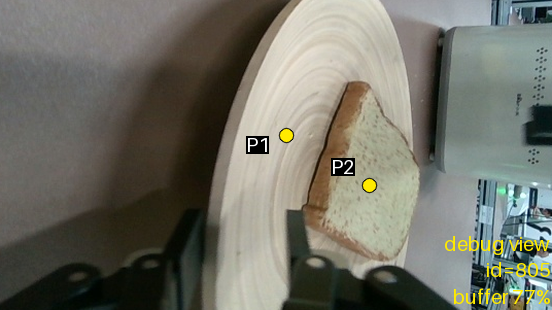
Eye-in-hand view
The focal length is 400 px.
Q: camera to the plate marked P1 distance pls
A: About 241 millimetres.
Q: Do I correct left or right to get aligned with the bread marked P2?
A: Going by the photo, right.
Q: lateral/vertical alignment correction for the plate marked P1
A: Jog 21 millimetres right and 32 millimetres up.
